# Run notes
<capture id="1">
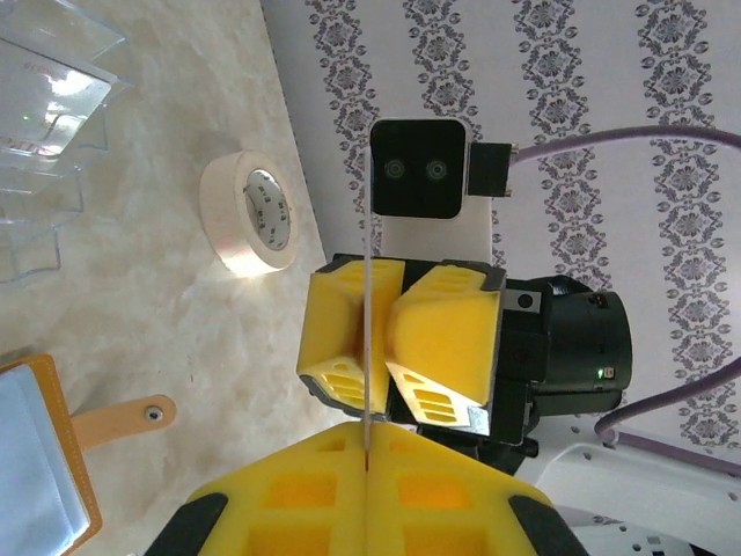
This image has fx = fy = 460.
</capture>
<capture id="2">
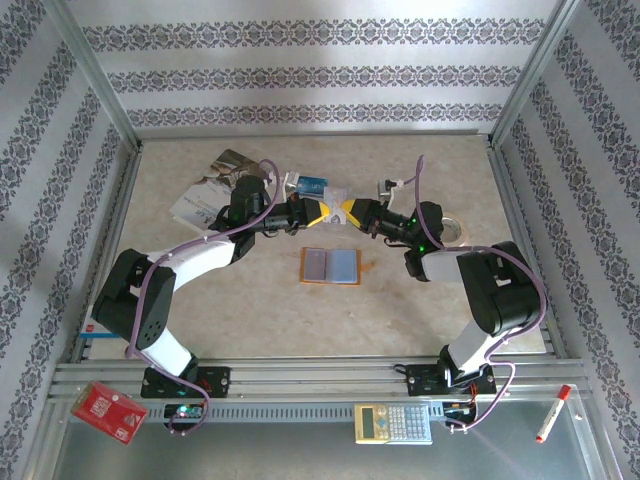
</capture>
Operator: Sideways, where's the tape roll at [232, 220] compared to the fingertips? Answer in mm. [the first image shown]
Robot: I'd say 114 millimeters to the left.
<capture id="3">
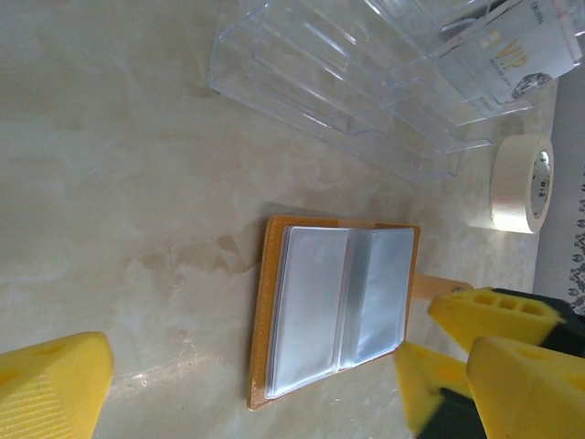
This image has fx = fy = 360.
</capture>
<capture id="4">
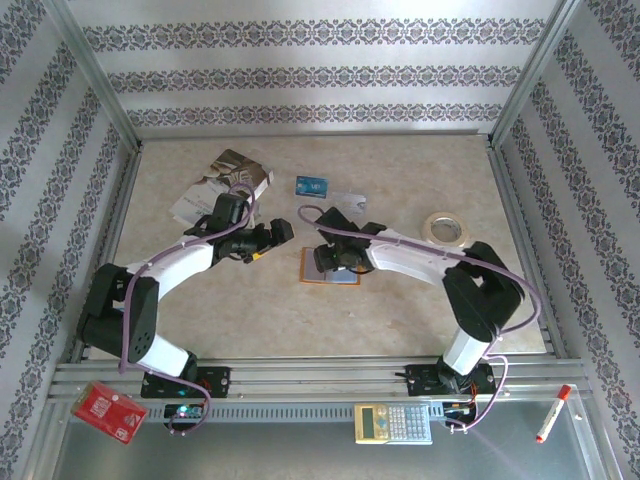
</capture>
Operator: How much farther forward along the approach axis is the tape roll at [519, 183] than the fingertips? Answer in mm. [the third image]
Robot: I'd say 300 millimeters.
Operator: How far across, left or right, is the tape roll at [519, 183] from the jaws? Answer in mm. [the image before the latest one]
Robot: Looks like 251 millimeters to the right.
